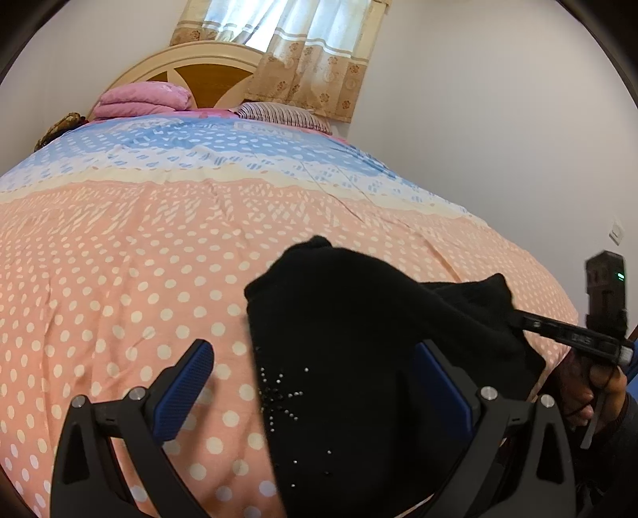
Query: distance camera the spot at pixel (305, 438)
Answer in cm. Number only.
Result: 9.5
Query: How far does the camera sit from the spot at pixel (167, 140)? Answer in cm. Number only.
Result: 45.4
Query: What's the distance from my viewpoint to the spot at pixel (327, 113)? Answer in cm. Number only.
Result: 144.0
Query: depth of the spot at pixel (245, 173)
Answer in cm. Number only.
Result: 36.3
